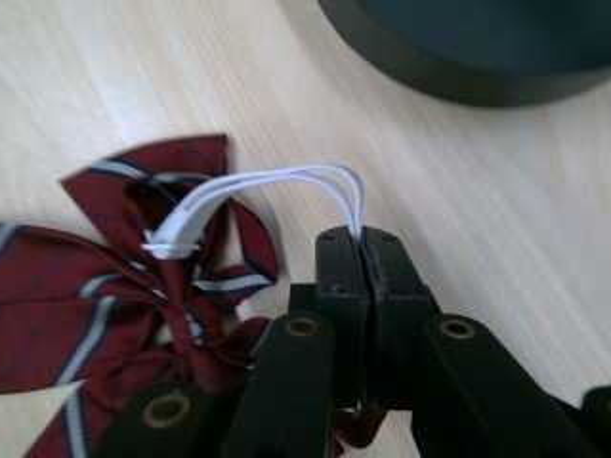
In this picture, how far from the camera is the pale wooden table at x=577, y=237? 145 mm
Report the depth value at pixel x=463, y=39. 148 mm
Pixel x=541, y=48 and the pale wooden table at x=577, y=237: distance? 69 mm
